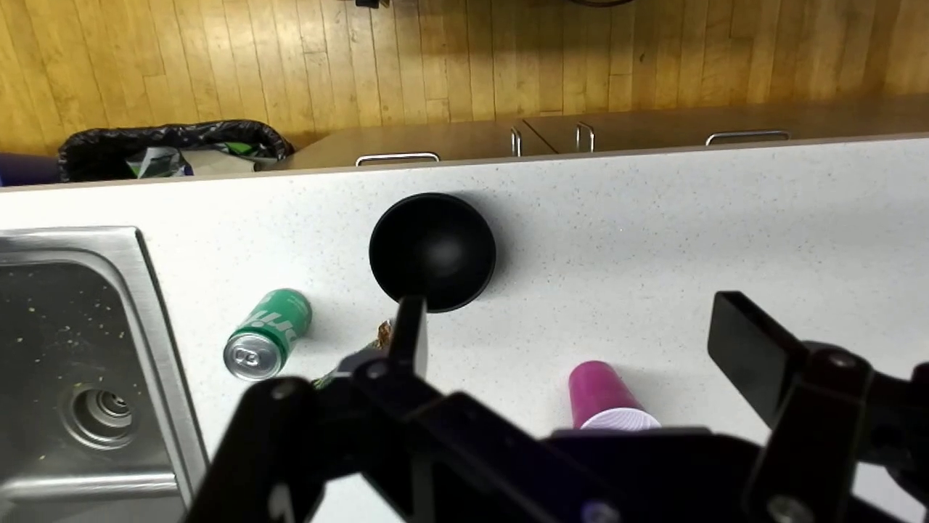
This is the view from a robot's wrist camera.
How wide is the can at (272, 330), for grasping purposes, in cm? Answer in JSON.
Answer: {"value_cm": 5.5}
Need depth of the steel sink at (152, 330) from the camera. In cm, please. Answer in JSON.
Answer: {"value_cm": 59.8}
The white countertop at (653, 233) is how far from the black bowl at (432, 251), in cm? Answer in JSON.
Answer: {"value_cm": 23.7}
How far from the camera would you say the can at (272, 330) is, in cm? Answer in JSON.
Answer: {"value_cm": 51.2}
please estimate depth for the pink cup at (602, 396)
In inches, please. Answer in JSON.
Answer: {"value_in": 21.9}
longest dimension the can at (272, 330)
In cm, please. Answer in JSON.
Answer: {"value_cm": 10.8}
